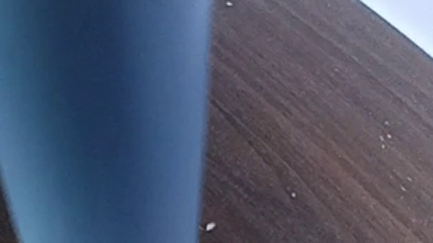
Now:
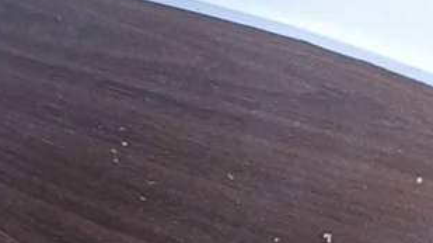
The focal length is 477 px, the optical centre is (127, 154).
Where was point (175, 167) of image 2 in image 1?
[425, 175]
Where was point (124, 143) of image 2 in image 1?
[388, 135]
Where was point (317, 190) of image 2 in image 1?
out of view
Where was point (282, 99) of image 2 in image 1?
out of view
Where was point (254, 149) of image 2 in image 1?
out of view
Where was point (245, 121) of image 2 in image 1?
out of view
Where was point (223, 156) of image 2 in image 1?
out of view
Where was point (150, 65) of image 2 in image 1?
[404, 82]
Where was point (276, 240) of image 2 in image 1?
out of view
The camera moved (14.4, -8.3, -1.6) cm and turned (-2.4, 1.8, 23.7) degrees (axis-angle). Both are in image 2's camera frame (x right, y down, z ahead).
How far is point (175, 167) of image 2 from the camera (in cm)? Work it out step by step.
Same point in image 1: (425, 175)
Lens distortion: too large to triangulate
Depth by eye ≈ 28.8 cm
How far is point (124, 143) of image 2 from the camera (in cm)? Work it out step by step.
Same point in image 1: (388, 135)
Lens distortion: too large to triangulate
Depth by eye ≈ 29.9 cm
